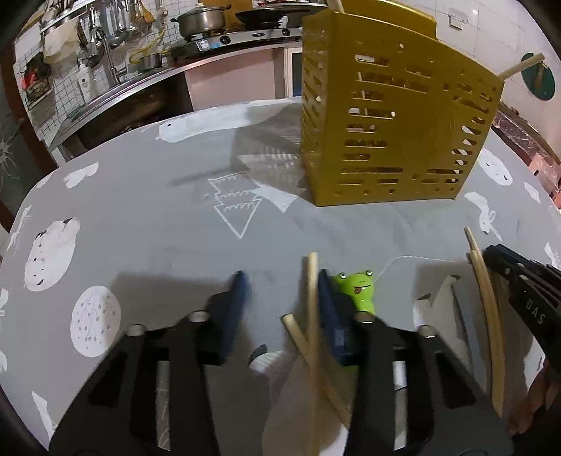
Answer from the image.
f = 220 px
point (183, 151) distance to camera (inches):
8.0
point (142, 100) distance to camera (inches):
25.7
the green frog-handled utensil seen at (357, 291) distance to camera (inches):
4.2
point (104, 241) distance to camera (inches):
5.5
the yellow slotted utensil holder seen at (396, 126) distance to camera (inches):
4.3
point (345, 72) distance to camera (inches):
3.3
